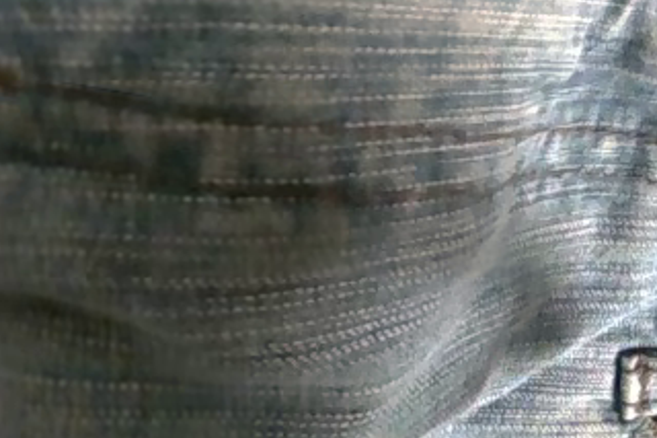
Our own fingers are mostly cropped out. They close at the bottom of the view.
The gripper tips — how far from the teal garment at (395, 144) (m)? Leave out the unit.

0.046

